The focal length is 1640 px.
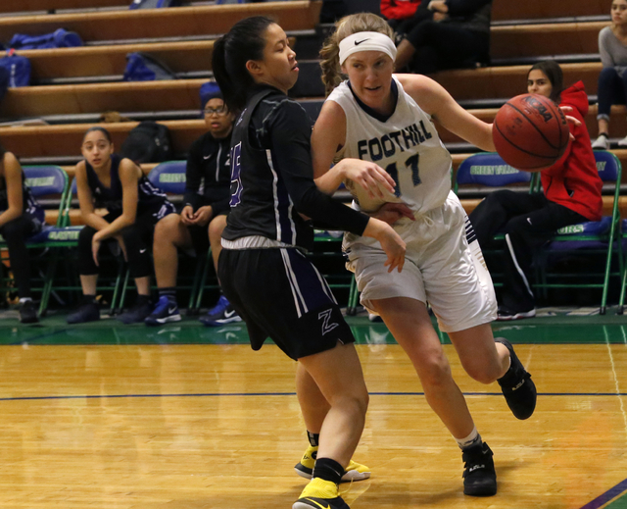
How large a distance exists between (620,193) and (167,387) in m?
5.53

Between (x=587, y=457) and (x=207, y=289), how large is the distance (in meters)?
8.27

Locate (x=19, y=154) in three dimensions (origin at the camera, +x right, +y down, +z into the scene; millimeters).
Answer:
(-2961, -1005, 16499)

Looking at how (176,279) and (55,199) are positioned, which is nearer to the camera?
(176,279)

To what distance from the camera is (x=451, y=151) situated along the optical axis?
46.9ft

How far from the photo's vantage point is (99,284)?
14.3m

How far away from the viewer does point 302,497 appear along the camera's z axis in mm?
4628

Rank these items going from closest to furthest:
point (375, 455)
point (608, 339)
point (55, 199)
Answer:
point (375, 455)
point (608, 339)
point (55, 199)

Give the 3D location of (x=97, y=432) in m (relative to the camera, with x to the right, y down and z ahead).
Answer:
(-0.93, 0.76, 7.03)

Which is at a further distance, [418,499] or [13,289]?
[13,289]

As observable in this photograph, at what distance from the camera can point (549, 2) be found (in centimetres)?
1544

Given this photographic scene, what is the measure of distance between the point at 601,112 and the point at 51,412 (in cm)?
627

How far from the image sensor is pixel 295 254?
4.92m

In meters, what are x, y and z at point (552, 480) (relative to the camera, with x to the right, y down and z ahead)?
(0.77, 0.73, 5.30)

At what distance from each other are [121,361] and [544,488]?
5136 millimetres

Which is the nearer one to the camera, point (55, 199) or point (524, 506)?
point (524, 506)

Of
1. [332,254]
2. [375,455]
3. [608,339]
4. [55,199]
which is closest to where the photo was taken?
[375,455]

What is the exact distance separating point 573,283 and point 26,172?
504 cm

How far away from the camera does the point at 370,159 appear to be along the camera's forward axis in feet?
17.2

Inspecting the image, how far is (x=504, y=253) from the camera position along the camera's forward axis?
1100 centimetres

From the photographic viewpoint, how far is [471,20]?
1386cm

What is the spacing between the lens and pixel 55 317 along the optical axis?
13.4 meters

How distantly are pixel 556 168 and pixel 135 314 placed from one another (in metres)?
3.52
